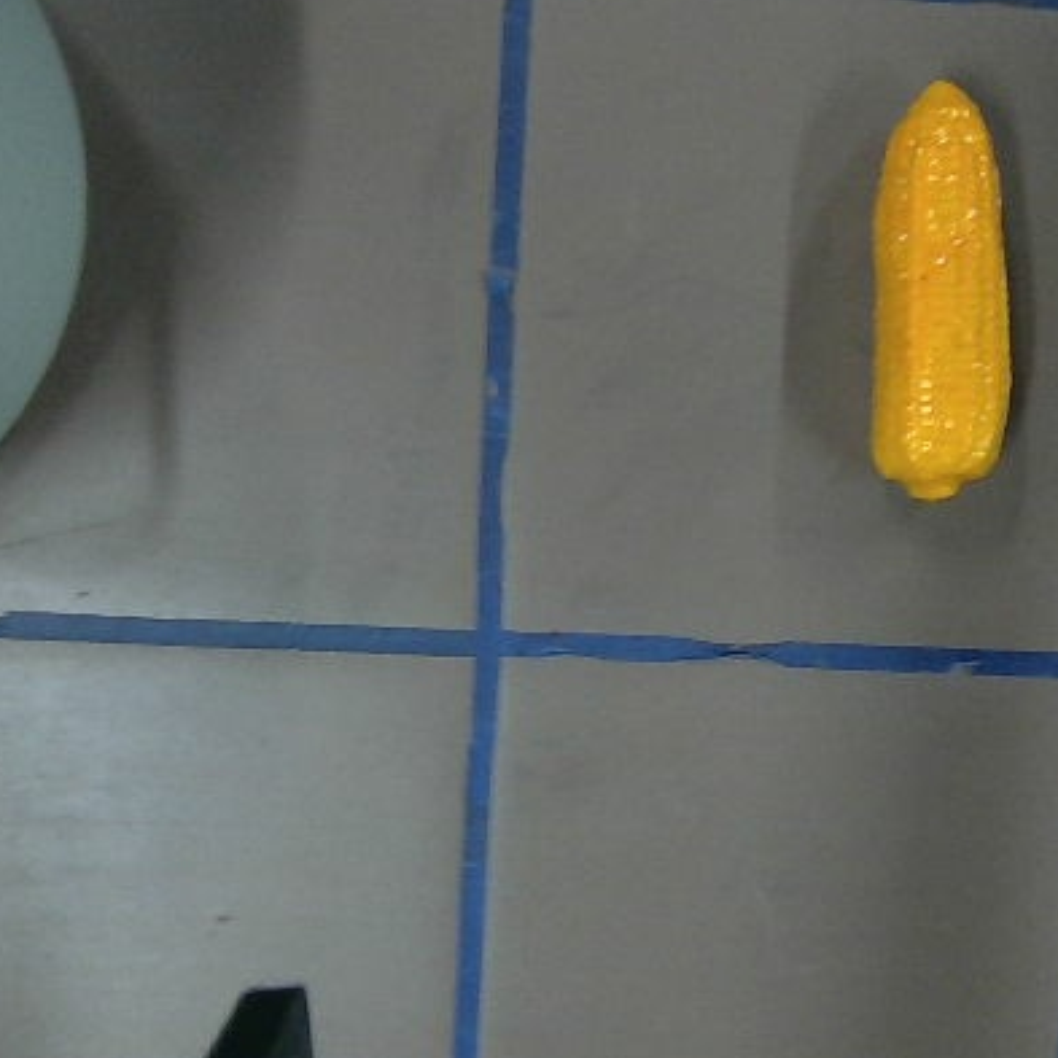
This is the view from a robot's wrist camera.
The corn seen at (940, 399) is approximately 4.0 centimeters in width.
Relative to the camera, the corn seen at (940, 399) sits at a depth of 40.5 centimeters.
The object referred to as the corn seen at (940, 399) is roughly 13.7 centimeters long.
